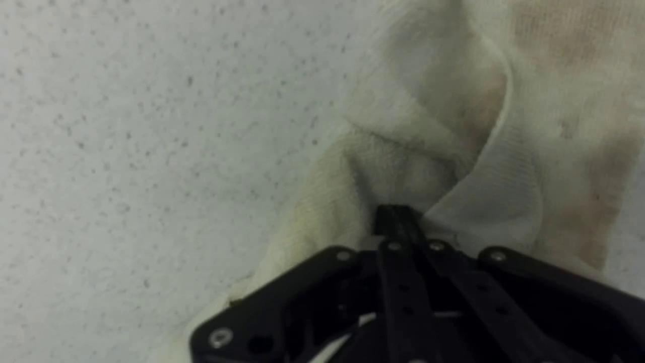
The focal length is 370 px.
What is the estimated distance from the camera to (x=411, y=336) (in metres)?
0.078

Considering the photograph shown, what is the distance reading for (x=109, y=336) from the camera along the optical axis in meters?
0.200

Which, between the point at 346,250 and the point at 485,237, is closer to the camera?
the point at 346,250

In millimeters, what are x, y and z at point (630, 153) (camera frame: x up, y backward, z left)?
(12, -155, -128)

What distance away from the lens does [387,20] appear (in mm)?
138

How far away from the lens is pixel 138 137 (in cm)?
15.5

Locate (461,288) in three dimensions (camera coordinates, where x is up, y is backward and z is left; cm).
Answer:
(-2.8, -9.7, -3.6)

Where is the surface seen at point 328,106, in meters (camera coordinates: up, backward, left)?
(0.031, -0.152, -0.002)

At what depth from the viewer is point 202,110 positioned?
0.496 ft

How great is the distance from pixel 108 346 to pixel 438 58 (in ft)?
0.728

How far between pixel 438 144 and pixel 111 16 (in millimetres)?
134

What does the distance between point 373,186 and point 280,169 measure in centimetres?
4.1

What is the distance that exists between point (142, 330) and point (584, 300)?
20.1cm

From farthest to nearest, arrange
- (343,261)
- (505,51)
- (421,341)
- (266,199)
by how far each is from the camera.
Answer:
(266,199)
(505,51)
(343,261)
(421,341)

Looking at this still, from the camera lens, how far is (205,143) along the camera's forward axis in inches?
6.18

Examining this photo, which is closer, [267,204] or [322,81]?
[322,81]

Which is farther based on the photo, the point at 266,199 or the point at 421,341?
the point at 266,199

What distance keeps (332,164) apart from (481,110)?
0.214ft

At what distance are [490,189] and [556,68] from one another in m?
0.053

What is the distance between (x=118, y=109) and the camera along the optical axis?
0.150 metres

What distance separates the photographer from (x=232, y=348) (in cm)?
8.3

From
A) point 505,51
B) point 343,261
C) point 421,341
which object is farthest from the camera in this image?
point 505,51

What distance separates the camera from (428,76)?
0.146 metres
